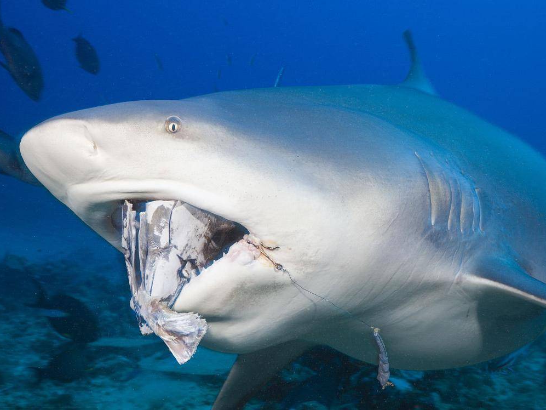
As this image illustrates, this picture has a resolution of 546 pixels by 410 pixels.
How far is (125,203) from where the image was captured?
1.49 meters

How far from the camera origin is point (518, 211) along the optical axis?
269cm

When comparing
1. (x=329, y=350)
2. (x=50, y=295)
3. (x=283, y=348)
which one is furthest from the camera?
(x=50, y=295)

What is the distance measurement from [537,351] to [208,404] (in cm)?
373

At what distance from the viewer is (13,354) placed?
14.8ft

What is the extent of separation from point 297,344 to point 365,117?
70.7 inches

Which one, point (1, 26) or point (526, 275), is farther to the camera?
point (1, 26)

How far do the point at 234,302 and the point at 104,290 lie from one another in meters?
7.38

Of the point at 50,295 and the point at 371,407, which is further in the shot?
the point at 50,295

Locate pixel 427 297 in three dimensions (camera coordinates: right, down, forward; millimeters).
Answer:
(890, 533, 2193)

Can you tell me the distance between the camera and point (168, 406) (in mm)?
3457

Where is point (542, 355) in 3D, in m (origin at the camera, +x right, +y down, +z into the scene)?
(3.03, 1.69, 4.29)

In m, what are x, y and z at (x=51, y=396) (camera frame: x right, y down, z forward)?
(-2.10, 1.81, 3.63)

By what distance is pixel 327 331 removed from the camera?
2.41m

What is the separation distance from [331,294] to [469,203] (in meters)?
1.17

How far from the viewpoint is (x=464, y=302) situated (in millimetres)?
2257

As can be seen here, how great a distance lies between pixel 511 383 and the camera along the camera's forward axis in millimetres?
3667

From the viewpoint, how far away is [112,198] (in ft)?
4.58

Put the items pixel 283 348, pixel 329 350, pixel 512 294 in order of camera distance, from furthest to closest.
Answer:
pixel 329 350, pixel 283 348, pixel 512 294

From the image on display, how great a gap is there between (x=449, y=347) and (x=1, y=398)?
3908 mm

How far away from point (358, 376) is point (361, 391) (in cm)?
21

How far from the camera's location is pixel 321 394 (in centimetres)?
345
